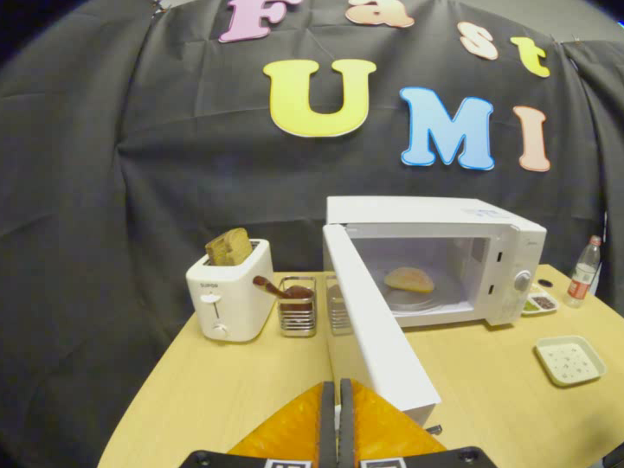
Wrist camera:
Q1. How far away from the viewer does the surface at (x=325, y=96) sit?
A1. 0.75 metres.

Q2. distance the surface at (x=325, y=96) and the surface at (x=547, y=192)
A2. 0.94 metres.

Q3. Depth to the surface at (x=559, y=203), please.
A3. 0.81 metres.

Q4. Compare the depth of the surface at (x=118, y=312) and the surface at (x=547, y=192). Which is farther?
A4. The surface at (x=547, y=192).

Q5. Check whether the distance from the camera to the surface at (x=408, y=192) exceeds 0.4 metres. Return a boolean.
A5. True

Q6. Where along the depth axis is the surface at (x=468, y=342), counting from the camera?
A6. 0.47 metres.

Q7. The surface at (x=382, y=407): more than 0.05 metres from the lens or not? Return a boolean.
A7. True

